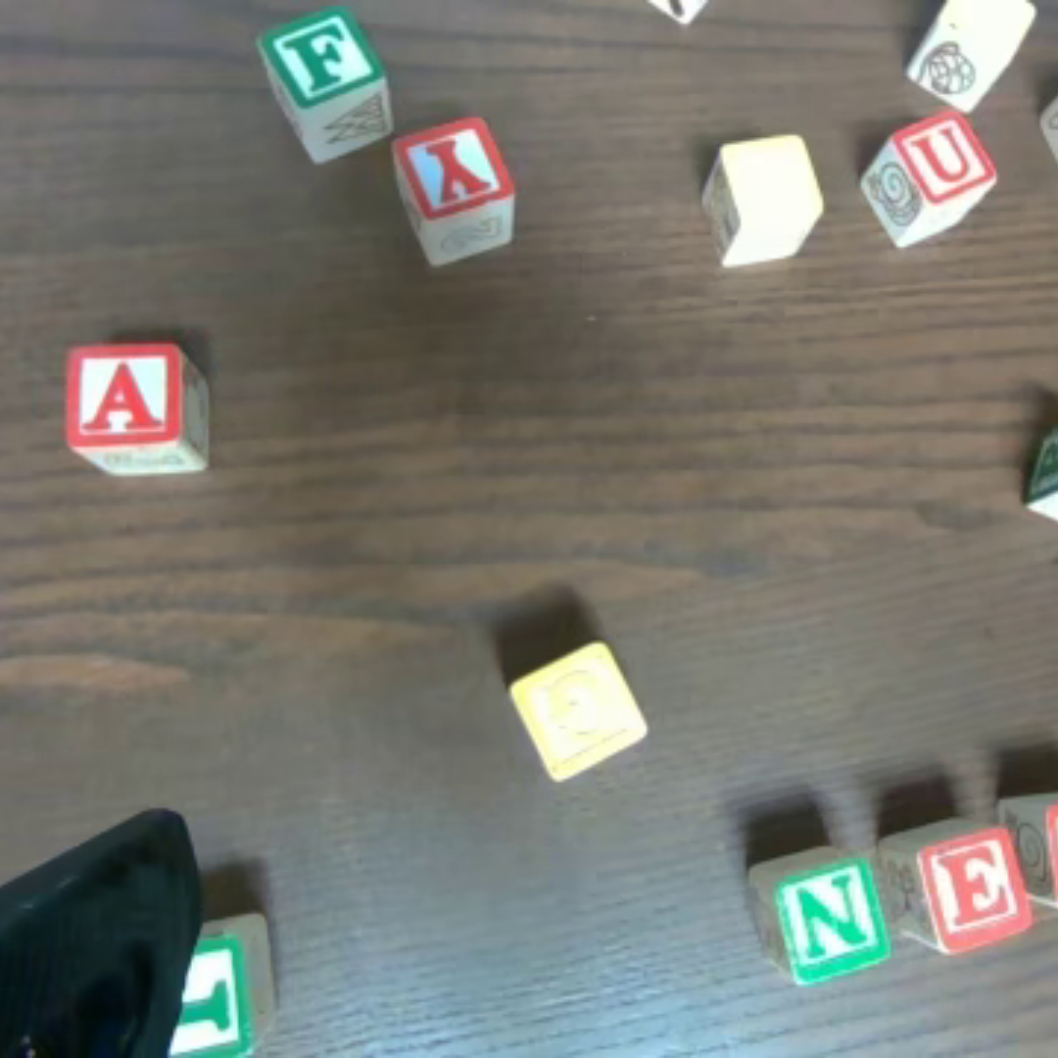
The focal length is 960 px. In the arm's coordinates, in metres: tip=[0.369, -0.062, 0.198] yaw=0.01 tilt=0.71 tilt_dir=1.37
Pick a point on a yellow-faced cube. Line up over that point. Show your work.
Yellow-faced cube: at (574, 703)
Where the gripper would land: (525, 796)
Offset right in the picture ≈ 0.011 m
Offset up in the picture ≈ 0.027 m
Picture right, in the arm's axes = (cos(yaw), sin(yaw)) = (cos(0.01), sin(0.01)) = (1.000, 0.010)
Picture up, in the arm's axes = (-sin(yaw), cos(yaw)) = (-0.010, 1.000)
Move = offset right · picture right + offset up · picture up = 0.011 · (1.000, 0.010) + 0.027 · (-0.010, 1.000) = (0.011, 0.027) m
Goal = tip + move = (0.369, -0.062) + (0.011, 0.027) = (0.380, -0.035) m
Length of the move = √(0.011² + 0.027²) = 0.029 m
Already lined up (within 0.02 m)? 0.029 ≥ 0.02, so no
